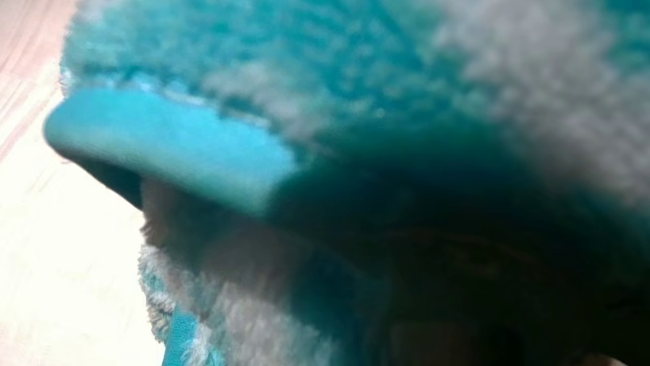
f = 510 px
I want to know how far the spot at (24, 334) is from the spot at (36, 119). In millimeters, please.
166mm.
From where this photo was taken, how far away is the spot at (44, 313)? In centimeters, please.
32.7cm.
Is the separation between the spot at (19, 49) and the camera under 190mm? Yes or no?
No.
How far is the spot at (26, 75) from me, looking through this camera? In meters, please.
0.415m.
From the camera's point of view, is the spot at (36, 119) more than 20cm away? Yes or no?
Yes.
